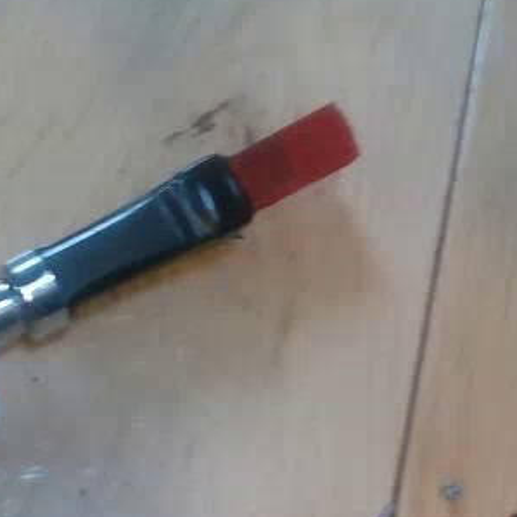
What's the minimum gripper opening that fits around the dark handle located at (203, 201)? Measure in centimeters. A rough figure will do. My estimate is 2 cm.
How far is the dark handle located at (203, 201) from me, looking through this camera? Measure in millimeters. 341 mm or so.
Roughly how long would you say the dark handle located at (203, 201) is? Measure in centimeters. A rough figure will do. My estimate is 7 cm.
